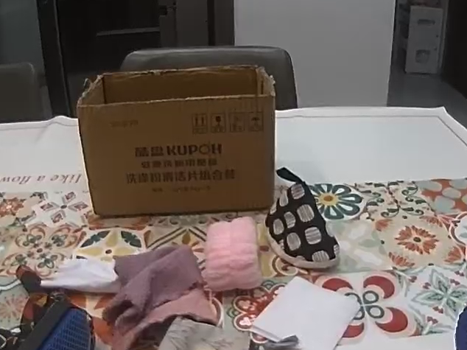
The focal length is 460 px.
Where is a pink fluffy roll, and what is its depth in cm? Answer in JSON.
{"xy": [230, 263], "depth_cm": 42.4}
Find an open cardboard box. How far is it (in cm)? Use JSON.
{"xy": [179, 149], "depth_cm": 52.6}
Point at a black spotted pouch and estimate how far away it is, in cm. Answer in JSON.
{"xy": [300, 230], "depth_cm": 47.6}
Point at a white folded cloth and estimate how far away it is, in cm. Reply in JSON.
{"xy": [306, 318], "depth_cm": 41.3}
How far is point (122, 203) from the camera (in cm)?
55.1
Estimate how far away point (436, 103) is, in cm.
313.3
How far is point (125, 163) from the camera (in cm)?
52.5
